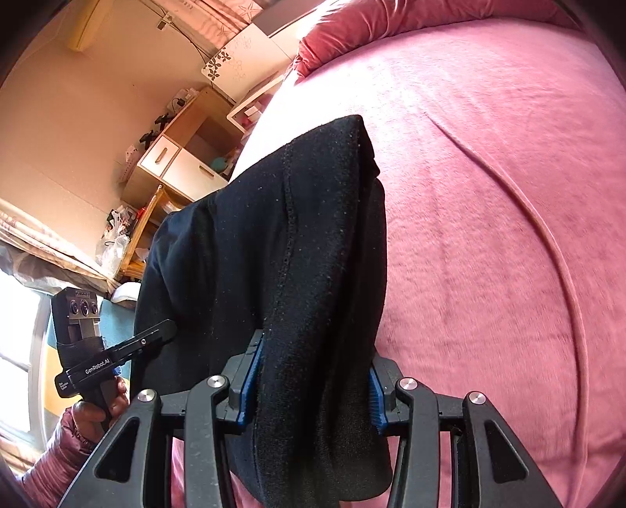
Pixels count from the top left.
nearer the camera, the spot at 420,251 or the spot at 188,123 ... the spot at 420,251
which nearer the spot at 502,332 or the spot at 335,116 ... the spot at 502,332
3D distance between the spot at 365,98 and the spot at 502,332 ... 39 cm
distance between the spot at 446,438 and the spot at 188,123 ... 201 cm
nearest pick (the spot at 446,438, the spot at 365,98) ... the spot at 446,438
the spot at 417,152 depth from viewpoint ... 21 cm
